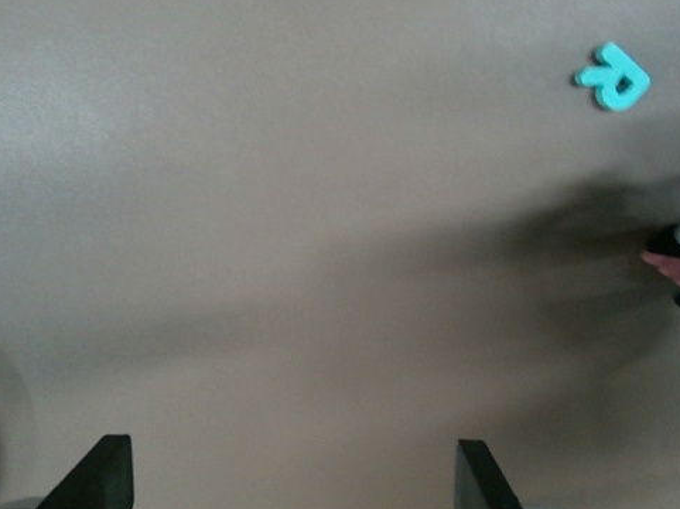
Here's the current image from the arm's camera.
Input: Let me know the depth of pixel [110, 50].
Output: About 29.8 cm.
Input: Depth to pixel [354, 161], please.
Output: About 32.0 cm.
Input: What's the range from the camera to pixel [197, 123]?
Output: About 31.1 cm.
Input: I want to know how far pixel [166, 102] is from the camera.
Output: About 30.7 cm.
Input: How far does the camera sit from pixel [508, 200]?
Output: About 32.9 cm.
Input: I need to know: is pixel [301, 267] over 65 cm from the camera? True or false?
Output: False.
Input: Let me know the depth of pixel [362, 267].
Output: About 33.8 cm.
